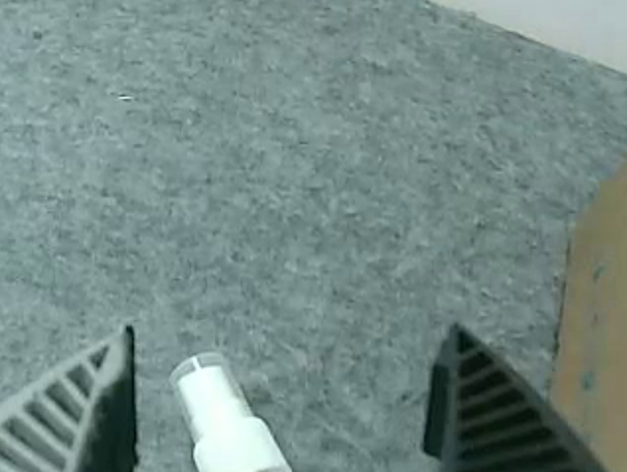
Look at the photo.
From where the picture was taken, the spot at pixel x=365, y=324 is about three hundred seventy-five millimetres away.
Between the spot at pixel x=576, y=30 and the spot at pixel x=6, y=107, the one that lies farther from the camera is the spot at pixel x=576, y=30.
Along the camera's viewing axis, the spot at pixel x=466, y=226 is four hundred twenty-seven millimetres out.
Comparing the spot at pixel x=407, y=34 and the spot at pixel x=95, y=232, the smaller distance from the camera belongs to the spot at pixel x=95, y=232.
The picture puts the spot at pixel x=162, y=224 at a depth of three hundred sixty-nine millimetres.
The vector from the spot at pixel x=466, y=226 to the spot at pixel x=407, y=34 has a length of one hundred twenty-four millimetres.
